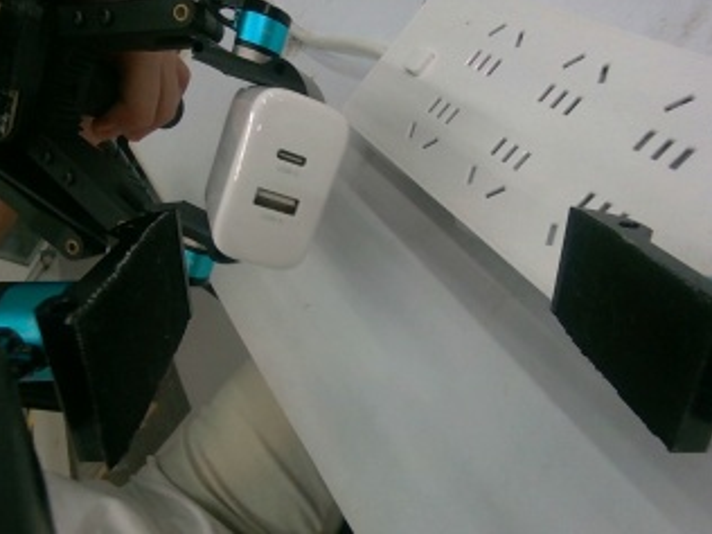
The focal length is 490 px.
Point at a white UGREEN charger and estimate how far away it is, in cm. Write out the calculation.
Position in the image: (285, 136)
Edge pixels: (244, 259), (299, 94)
Size in pixels = sqrt((299 - 244)**2 + (259 - 94)**2) = 174 px
Real size ~ 4.7 cm
Depth = focal length * real size / size in pixels = 490 * 4.7 / 174 = 13.2 cm
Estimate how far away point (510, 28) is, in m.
0.202
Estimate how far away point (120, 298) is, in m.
0.081
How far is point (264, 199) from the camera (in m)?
0.133
